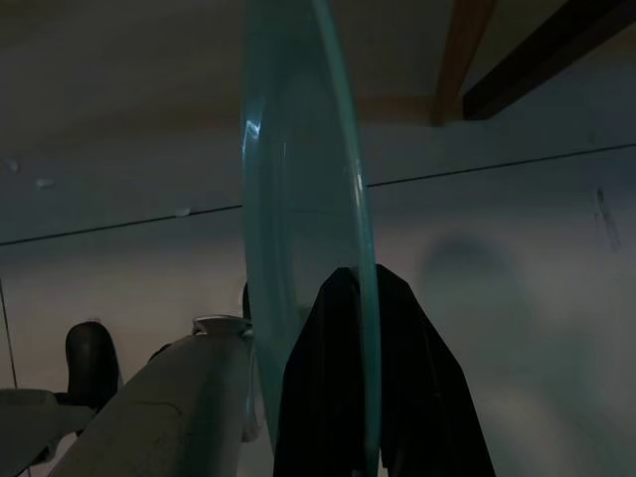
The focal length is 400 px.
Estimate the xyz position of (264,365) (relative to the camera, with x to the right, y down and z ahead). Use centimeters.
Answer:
(-2.6, 6.6, 19.9)

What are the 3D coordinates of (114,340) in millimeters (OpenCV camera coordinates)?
(-345, 185, 688)

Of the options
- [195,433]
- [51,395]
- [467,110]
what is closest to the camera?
[195,433]

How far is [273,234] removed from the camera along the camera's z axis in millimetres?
199

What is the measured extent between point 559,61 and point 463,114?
0.909ft

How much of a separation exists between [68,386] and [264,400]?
63.2 cm

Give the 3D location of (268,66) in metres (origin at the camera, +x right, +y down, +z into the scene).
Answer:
(-0.019, -0.066, 0.160)

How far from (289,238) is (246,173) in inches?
1.76

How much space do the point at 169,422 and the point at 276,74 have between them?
158mm

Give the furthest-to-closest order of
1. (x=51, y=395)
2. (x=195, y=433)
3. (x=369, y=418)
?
(x=51, y=395) → (x=195, y=433) → (x=369, y=418)

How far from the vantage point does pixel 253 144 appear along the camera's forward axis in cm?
19.7

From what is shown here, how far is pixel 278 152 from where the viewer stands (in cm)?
18.2

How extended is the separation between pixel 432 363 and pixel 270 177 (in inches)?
5.44

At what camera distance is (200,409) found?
197mm

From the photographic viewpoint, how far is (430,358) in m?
0.072

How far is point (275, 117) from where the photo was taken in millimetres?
174

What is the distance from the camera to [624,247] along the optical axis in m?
0.747

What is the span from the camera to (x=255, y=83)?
176 mm

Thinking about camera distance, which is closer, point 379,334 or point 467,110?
point 379,334

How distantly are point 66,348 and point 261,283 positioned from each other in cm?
63.5

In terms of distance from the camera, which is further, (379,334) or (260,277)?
(260,277)

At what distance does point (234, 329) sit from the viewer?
34.1cm

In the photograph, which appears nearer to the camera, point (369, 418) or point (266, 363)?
point (369, 418)
